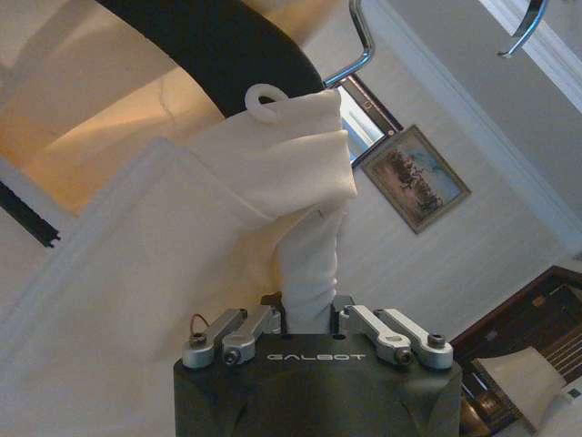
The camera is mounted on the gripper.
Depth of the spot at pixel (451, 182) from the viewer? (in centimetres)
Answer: The camera is separated from the spot at pixel (451, 182) by 322.8 cm.
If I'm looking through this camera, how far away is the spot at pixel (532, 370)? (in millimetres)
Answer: Along the camera's viewing axis, the spot at pixel (532, 370) is 1934 mm out.
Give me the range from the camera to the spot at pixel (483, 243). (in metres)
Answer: Measured from the camera, the spot at pixel (483, 243) is 3.232 m away.
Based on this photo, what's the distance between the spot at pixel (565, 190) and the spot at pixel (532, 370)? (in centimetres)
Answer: The direct distance between the spot at pixel (565, 190) and the spot at pixel (532, 370) works out to 177.8 cm.
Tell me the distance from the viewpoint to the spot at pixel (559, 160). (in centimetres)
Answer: The camera is separated from the spot at pixel (559, 160) by 273.1 cm.
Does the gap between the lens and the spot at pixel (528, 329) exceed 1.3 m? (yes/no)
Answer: yes
